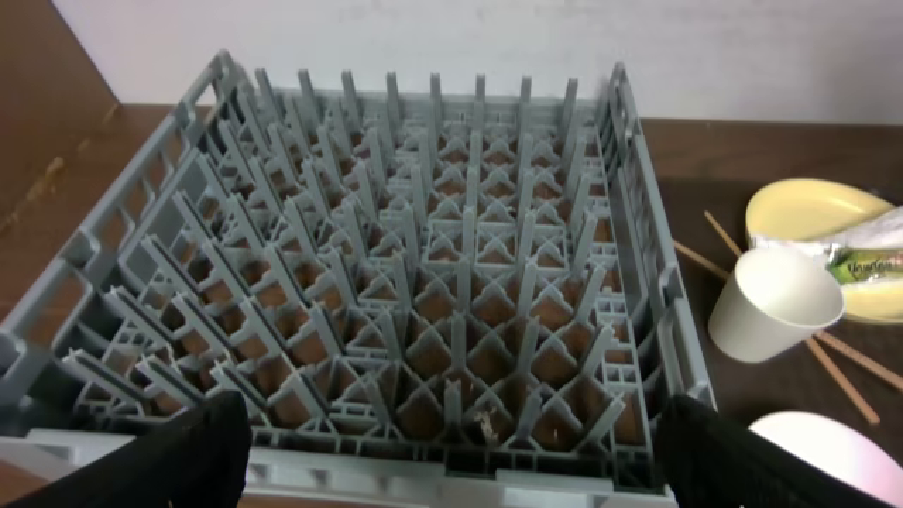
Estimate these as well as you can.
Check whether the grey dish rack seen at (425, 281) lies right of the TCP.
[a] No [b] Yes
a
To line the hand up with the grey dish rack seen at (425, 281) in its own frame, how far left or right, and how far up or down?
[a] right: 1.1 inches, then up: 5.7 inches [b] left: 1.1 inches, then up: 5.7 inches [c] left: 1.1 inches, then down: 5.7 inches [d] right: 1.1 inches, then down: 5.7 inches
c
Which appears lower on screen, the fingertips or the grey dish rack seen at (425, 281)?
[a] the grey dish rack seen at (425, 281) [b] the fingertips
b
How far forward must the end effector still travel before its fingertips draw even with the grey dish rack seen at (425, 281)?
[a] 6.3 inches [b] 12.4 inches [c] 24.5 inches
b
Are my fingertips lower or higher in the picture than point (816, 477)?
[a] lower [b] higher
b
